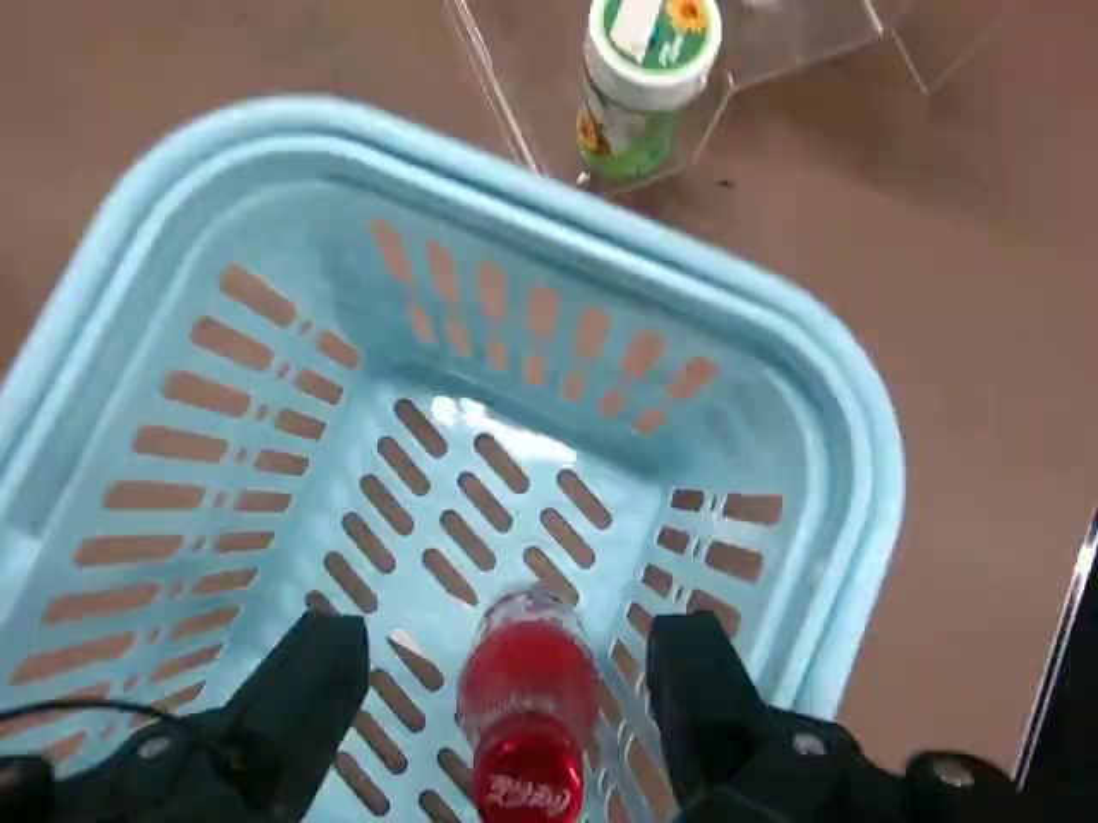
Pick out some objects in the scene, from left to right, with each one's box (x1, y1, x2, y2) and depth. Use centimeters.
- light blue plastic basket: [0, 98, 904, 821]; 29.0 cm
- clear acrylic tray: [448, 0, 1007, 192]; 38.2 cm
- red bottle: [458, 586, 599, 823]; 19.4 cm
- green jar with white lid: [576, 0, 722, 182]; 26.0 cm

